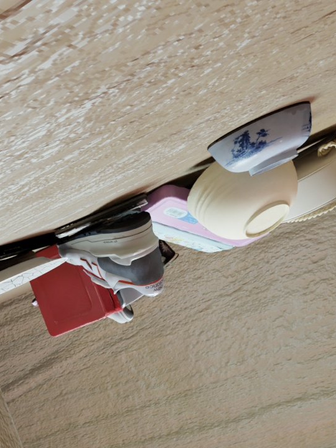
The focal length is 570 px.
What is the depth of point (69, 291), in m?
0.97
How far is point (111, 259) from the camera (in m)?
0.79
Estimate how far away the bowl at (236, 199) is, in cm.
74.0
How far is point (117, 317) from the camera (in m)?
1.09
